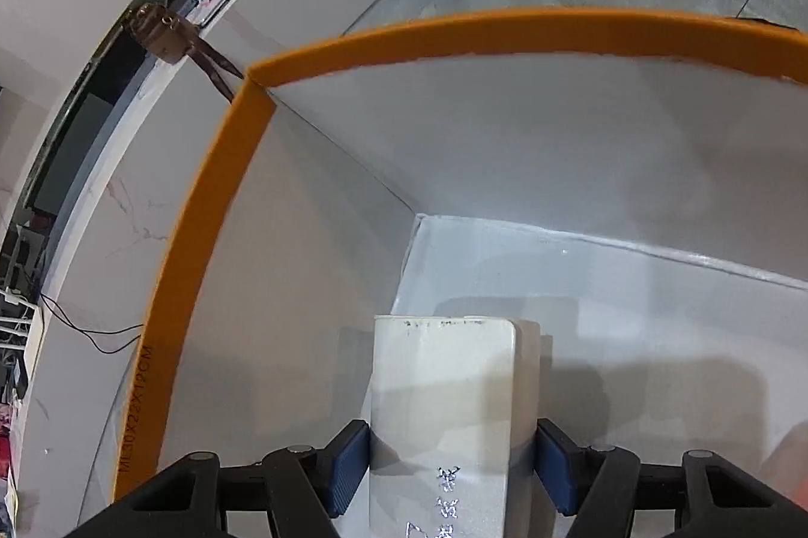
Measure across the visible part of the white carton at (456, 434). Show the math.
Actual size ≈ 5.2 cm
Edge pixels: (371, 431), (532, 438)
Size in pixels = √((532 - 371)² + (438 - 431)²) = 161 px
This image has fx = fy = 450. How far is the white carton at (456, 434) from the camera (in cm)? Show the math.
Distance from the camera = focal length × actual size / size in pixels = 450 × 5.2 / 161 = 14.5 cm
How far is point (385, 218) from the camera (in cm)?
18.9
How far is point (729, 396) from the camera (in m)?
0.13
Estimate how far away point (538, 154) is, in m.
0.12
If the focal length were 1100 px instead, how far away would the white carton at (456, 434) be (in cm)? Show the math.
Distance from the camera = focal length × actual size / size in pixels = 1100 × 5.2 / 161 = 35.5 cm
